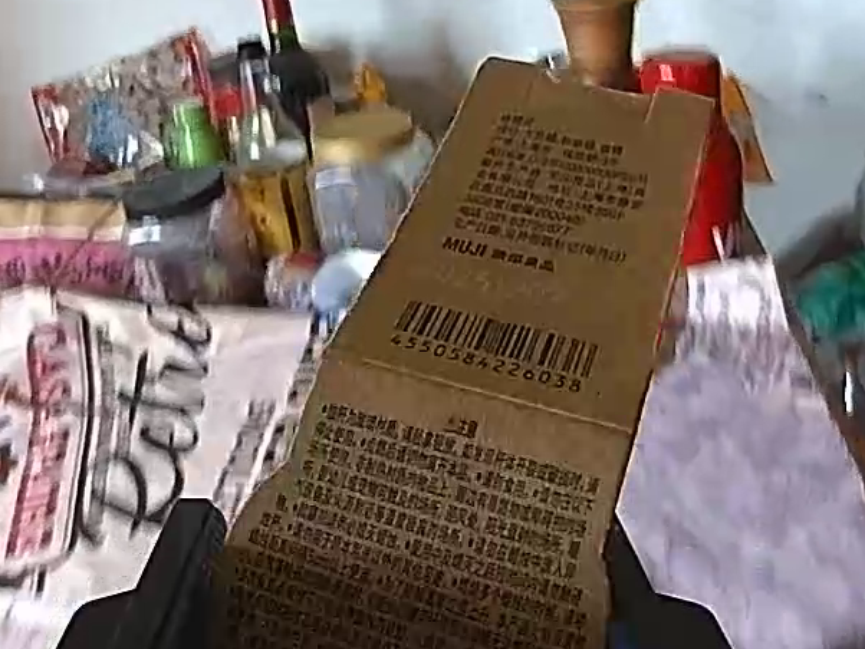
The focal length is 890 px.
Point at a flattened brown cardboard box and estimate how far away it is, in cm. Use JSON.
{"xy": [482, 422], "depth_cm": 11.1}
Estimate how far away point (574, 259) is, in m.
0.125
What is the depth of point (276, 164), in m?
0.794
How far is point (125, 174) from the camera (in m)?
0.891
